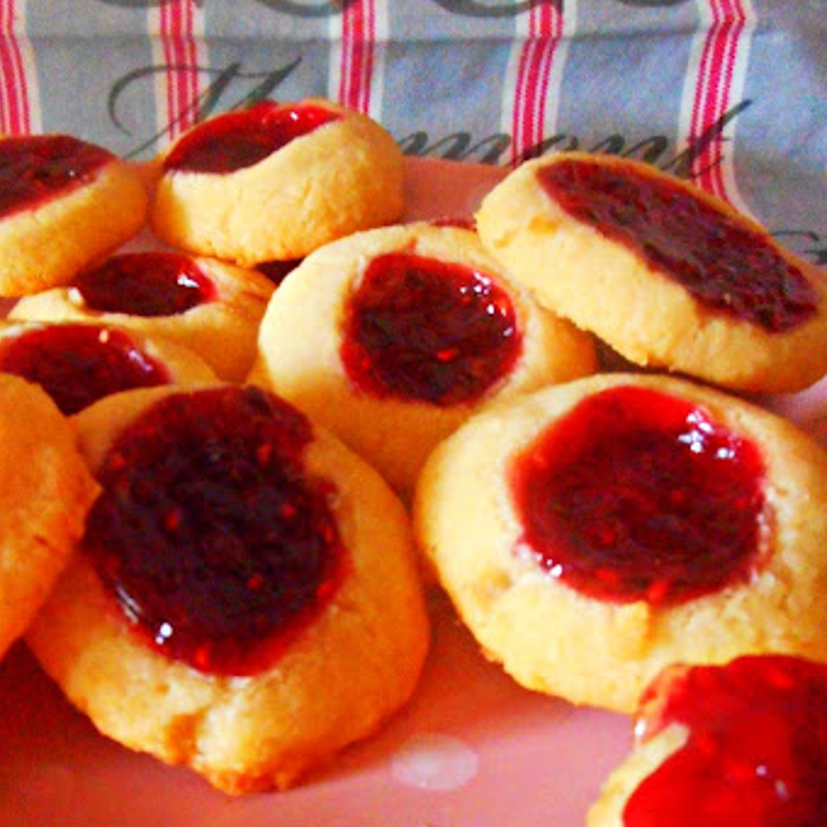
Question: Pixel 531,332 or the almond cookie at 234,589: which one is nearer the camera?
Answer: the almond cookie at 234,589

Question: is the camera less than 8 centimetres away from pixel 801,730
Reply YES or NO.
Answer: NO

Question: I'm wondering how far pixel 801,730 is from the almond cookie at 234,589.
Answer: about 6.5 centimetres

